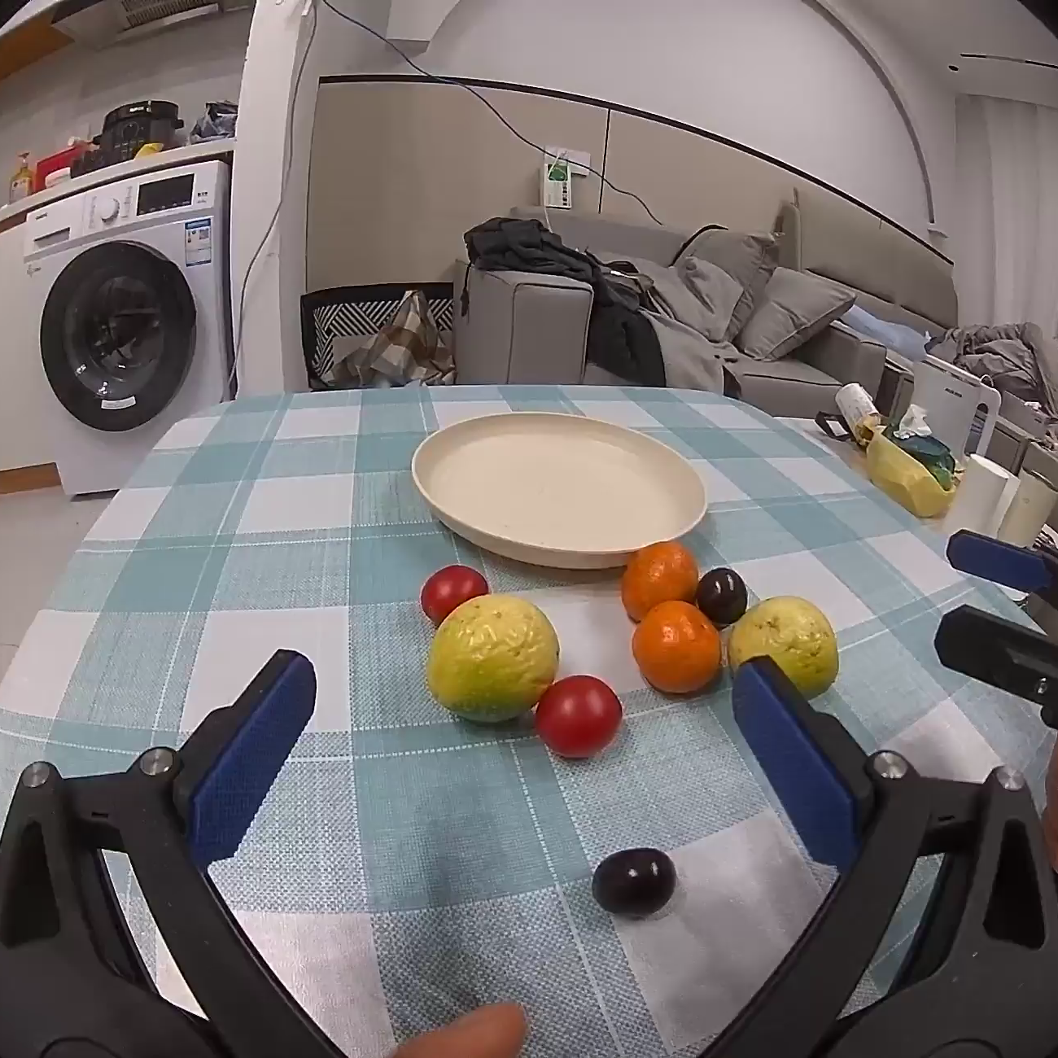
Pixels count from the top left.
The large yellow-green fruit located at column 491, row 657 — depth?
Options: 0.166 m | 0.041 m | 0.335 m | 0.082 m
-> 0.166 m
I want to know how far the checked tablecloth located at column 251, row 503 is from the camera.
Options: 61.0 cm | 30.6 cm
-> 30.6 cm
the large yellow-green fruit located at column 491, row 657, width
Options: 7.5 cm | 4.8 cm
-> 4.8 cm
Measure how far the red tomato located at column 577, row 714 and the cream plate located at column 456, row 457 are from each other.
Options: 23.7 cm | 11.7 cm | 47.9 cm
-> 23.7 cm
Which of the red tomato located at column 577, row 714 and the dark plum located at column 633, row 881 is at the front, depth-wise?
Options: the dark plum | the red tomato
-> the dark plum
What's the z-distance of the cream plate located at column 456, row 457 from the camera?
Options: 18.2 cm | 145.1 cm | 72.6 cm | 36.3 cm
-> 36.3 cm
